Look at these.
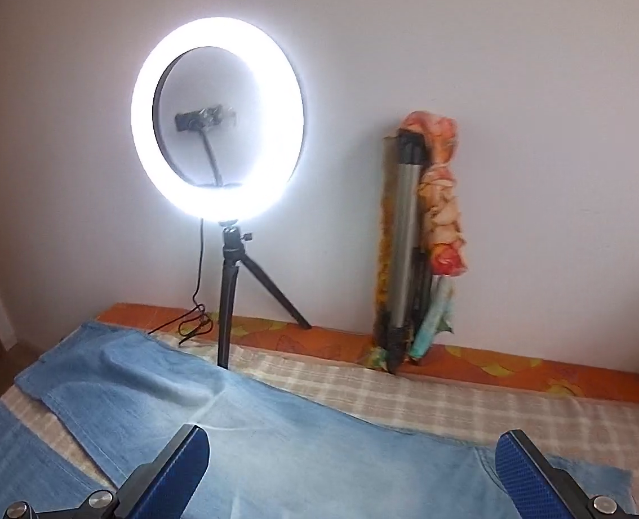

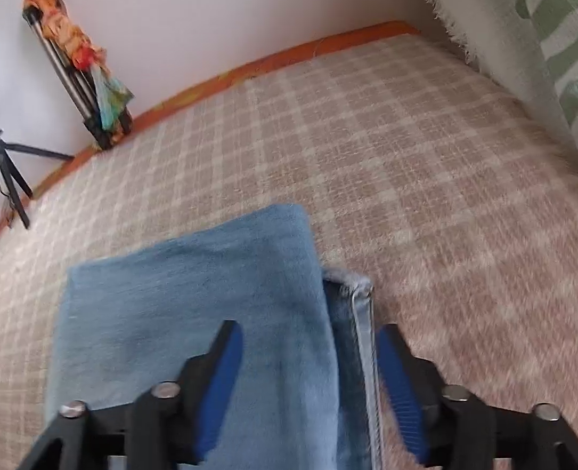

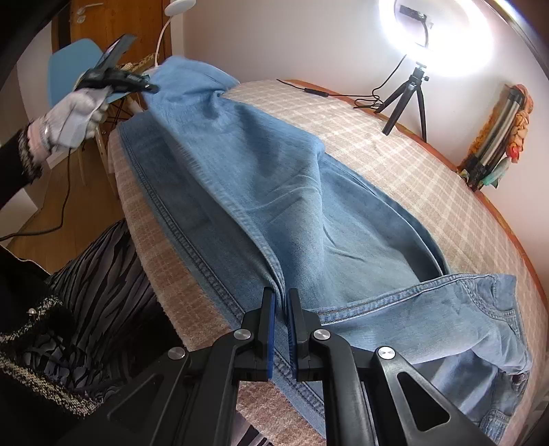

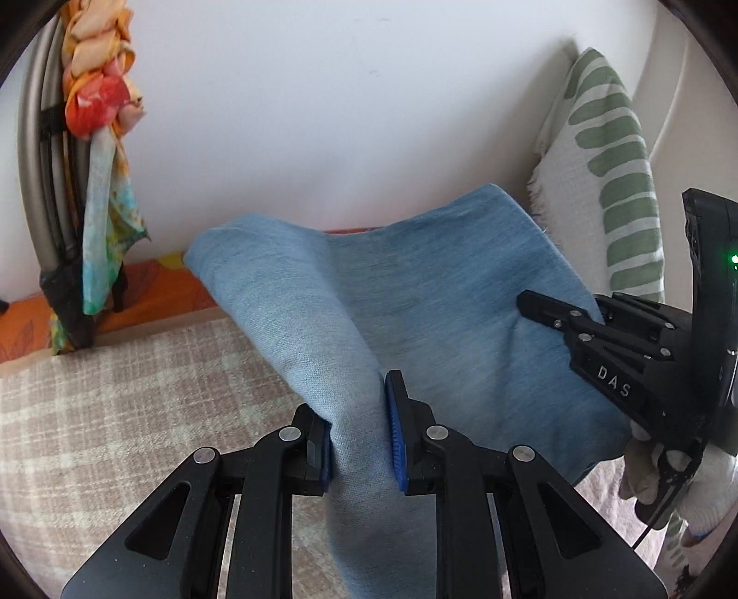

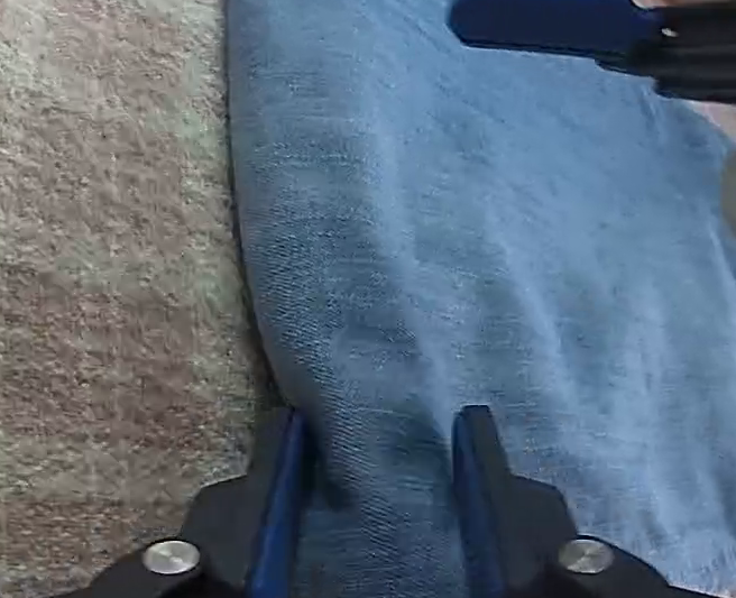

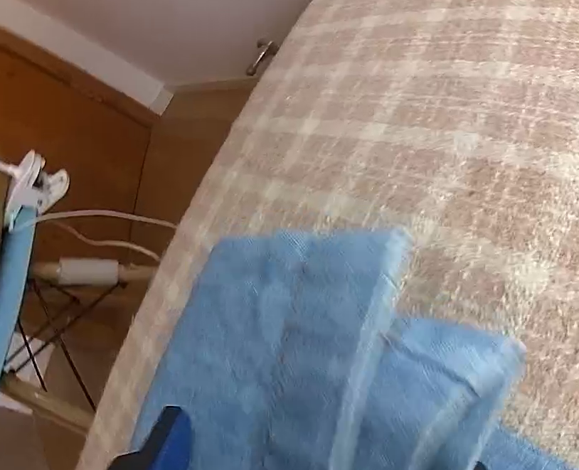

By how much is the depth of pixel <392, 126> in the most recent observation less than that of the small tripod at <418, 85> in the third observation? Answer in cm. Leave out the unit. 11.5
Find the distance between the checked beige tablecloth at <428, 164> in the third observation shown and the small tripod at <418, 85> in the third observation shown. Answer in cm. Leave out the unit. 19.6
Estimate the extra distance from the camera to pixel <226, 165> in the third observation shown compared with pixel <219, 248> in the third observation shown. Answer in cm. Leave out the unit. 5.3
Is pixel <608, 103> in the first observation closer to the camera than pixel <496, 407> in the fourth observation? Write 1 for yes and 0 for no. 0
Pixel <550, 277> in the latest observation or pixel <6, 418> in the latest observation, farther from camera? pixel <6, 418> in the latest observation
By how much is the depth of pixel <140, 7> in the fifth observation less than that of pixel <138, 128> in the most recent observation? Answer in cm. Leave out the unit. 126.7
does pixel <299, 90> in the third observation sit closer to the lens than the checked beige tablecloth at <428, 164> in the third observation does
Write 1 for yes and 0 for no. 0
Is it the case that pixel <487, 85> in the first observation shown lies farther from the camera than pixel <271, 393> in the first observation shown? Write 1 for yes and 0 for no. 0
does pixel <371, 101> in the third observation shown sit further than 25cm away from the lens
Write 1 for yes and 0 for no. 1
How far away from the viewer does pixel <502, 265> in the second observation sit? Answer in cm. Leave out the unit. 18.0
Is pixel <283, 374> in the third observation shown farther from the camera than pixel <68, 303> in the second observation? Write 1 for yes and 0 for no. 0
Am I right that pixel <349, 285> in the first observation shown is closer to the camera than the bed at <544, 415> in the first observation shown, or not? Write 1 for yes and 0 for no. 0
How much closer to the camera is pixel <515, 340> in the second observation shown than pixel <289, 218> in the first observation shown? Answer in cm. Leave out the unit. 33.0
